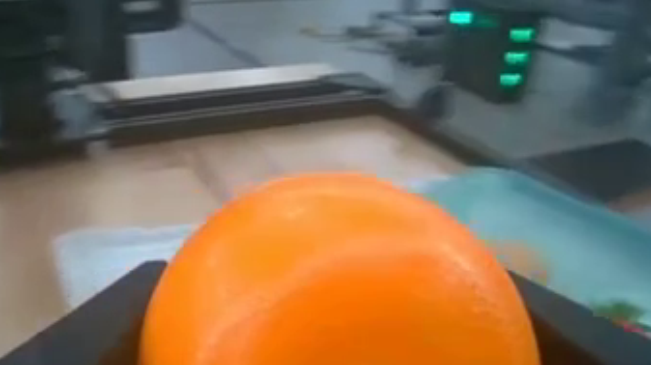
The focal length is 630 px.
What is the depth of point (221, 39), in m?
3.84
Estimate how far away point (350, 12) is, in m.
4.32
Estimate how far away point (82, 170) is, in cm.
52.9
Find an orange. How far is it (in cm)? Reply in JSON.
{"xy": [337, 306], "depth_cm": 6.7}
